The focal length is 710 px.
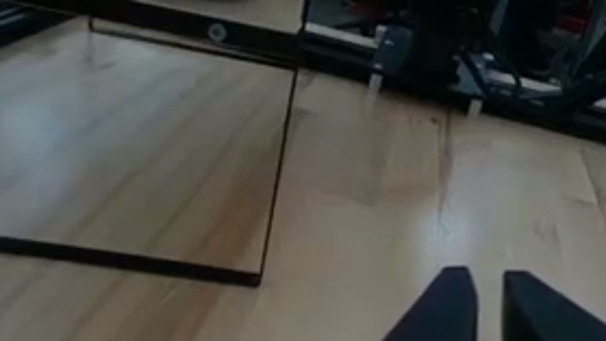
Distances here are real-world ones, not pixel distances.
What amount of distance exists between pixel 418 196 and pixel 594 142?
0.290 meters

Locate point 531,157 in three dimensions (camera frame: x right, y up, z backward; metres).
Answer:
(0.214, 0.013, -0.640)

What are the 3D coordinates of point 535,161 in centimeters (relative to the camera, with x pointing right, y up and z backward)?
(21.8, 0.9, -63.7)

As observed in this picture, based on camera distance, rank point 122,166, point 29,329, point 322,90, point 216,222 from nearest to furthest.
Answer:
point 29,329 < point 216,222 < point 122,166 < point 322,90

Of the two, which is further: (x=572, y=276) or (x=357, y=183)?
(x=357, y=183)

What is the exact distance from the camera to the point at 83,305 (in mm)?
363

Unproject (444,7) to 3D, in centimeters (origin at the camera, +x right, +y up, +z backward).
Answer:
(14.1, 16.2, -69.2)

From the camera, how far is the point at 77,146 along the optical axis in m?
0.511

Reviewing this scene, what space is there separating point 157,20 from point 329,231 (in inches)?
7.64

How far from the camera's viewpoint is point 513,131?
700 millimetres

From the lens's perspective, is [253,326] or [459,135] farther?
[459,135]

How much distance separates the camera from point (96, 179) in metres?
0.474

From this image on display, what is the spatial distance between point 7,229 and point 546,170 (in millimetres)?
434

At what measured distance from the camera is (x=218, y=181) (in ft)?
1.633

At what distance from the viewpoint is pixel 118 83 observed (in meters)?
0.625

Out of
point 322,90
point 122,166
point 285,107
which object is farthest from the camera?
point 322,90

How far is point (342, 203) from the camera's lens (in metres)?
0.499

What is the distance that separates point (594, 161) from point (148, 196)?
1.419 ft

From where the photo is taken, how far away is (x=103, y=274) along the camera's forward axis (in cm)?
38.6

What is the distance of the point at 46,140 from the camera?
1.671 ft

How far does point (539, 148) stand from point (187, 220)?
1.239ft

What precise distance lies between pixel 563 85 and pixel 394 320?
47.5cm

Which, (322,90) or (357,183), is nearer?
(357,183)
